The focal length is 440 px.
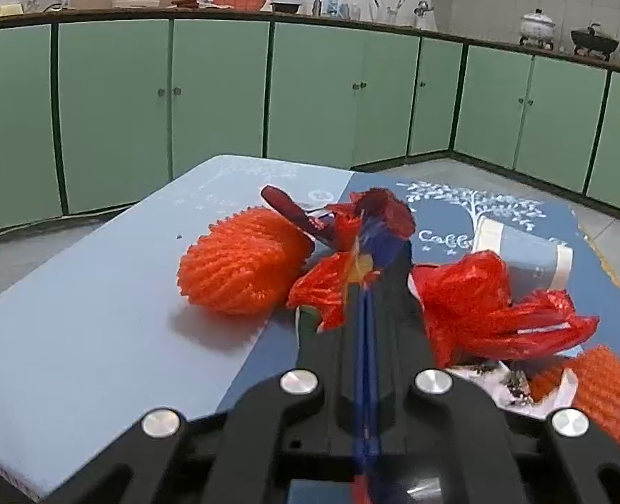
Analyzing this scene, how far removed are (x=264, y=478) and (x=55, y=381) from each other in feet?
0.809

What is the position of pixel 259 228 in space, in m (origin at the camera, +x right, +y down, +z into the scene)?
(-0.039, -0.017, 0.337)

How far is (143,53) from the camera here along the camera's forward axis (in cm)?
137.3

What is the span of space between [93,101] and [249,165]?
104.7cm

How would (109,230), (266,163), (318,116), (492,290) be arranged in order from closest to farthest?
(492,290) < (109,230) < (266,163) < (318,116)

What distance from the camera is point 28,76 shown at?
3.796 feet

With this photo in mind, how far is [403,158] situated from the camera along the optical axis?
242.1cm

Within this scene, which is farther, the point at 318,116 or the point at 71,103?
the point at 318,116

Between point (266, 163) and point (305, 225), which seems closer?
point (305, 225)

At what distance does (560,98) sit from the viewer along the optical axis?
196.4 cm

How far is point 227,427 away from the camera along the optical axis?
2.80 inches

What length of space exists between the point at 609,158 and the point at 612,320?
203.6 centimetres

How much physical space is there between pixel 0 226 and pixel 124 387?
147.3 centimetres

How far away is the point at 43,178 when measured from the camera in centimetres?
134.5

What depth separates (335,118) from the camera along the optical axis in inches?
78.88

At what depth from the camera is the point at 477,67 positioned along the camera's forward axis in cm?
233.1

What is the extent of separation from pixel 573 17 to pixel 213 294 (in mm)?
2951

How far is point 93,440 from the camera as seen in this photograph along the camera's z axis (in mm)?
210

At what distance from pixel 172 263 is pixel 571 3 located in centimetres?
294.5

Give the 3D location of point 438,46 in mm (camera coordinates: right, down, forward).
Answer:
(718, -1161, 2215)

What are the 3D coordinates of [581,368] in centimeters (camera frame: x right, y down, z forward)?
(15.2, 7.3, 21.2)

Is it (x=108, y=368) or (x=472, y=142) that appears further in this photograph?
(x=472, y=142)

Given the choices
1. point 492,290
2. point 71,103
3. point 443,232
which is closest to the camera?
point 492,290
